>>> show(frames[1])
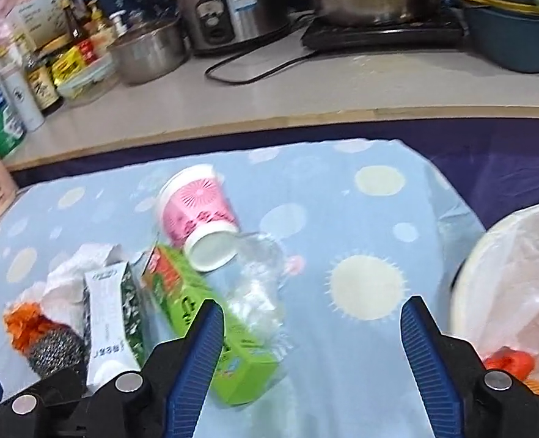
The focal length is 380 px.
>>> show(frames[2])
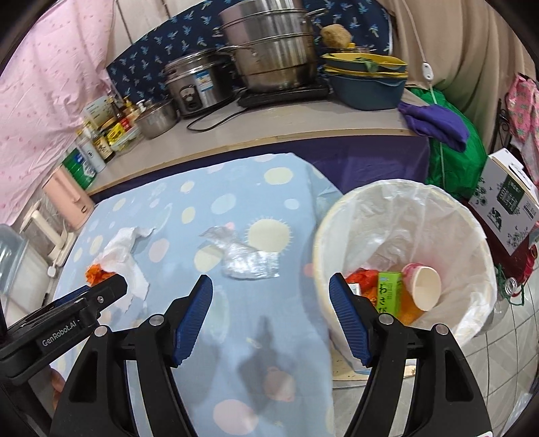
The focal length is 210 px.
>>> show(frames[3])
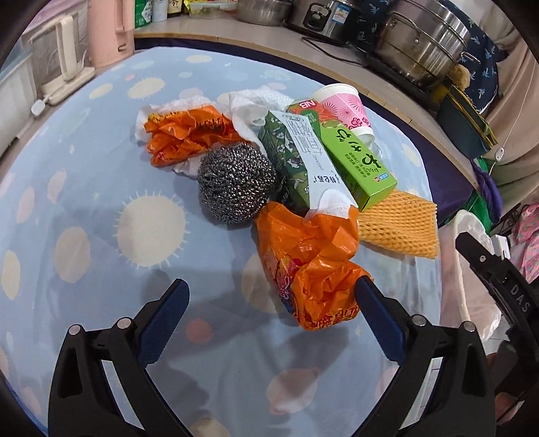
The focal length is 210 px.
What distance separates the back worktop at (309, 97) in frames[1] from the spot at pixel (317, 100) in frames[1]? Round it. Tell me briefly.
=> It comes to 2 cm.
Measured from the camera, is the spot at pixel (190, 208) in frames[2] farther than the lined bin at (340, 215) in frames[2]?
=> Yep
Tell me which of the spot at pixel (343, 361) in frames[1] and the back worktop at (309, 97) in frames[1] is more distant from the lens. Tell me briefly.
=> The back worktop at (309, 97) in frames[1] sits farther back.
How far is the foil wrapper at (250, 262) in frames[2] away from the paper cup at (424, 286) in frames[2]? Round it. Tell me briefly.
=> ~27 cm
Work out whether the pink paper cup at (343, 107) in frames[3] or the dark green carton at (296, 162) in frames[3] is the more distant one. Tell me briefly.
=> My answer is the pink paper cup.
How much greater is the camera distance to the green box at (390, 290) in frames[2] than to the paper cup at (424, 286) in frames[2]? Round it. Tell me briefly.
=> The green box at (390, 290) in frames[2] sits 6 cm further back.
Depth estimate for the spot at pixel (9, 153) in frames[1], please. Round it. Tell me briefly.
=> 76 cm.
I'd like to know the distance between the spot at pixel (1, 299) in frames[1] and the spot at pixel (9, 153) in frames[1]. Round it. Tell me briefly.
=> Straight line: 53 cm.
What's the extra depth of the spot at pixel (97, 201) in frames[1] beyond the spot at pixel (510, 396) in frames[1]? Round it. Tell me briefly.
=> Roughly 44 cm.
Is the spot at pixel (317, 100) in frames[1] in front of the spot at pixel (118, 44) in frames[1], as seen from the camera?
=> Yep
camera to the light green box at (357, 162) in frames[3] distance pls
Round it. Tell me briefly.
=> 17 cm or so.
